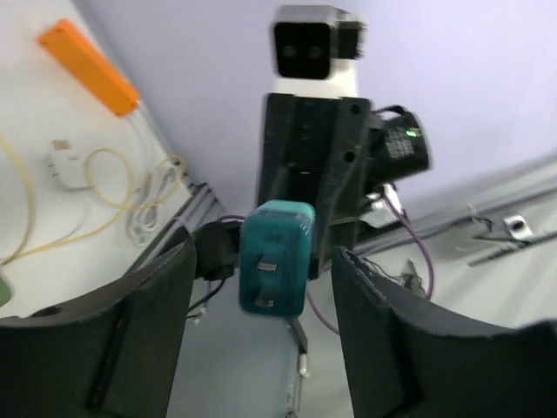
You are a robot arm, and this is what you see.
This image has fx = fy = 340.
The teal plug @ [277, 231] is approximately 2.6cm in width.
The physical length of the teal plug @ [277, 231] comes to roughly 4.6cm.
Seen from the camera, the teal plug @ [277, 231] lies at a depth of 12.3cm.
